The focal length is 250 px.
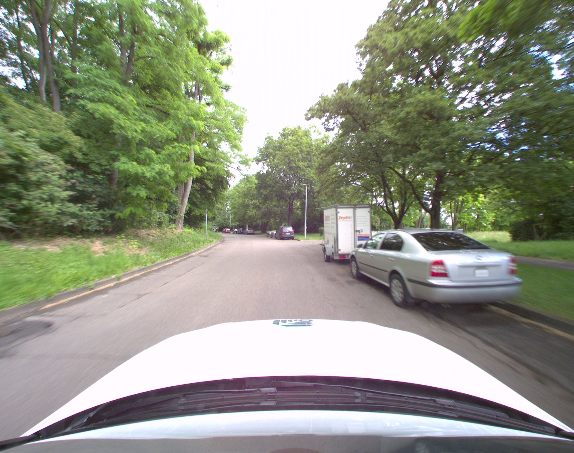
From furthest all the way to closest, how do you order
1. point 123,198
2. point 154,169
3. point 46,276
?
point 123,198, point 154,169, point 46,276

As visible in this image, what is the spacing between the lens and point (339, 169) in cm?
1403

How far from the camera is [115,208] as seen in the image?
10.3 metres

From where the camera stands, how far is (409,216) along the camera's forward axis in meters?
28.7

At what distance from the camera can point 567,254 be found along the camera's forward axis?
1146 centimetres

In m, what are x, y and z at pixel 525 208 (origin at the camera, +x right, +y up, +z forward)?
(18.00, 1.30, 18.38)

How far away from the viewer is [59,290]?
529cm

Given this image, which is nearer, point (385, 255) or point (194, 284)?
point (385, 255)

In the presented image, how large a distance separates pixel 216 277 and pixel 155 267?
3177 millimetres

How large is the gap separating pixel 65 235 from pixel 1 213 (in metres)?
1.65

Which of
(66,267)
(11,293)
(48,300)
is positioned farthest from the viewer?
(66,267)

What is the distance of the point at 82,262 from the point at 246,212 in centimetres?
4910

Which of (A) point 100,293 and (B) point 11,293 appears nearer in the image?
(B) point 11,293

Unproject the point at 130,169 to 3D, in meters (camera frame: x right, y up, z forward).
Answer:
(-5.87, 2.10, 9.35)

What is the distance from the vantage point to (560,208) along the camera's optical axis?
17.5 metres

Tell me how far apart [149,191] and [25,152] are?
3843 mm

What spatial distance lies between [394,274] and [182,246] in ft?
39.4

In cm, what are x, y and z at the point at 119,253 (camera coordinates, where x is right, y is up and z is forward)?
(-552, -89, 822)

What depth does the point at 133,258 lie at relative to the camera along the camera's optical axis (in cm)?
889

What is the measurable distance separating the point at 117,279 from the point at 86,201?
399cm

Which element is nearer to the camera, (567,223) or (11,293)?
(11,293)

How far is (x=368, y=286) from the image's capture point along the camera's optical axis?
6202 millimetres

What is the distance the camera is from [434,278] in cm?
387
